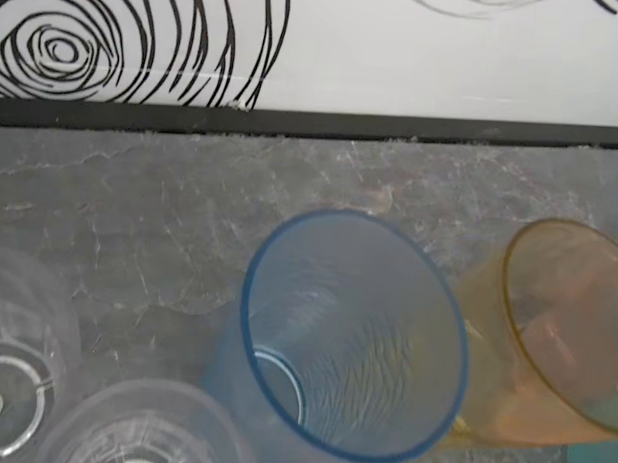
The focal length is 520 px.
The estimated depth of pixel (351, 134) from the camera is 0.43 m.
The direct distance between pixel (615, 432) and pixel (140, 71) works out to 0.33 m.
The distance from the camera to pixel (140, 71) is 0.36 m.
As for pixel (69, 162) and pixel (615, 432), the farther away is pixel (69, 162).
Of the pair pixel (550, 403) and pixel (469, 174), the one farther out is pixel (469, 174).
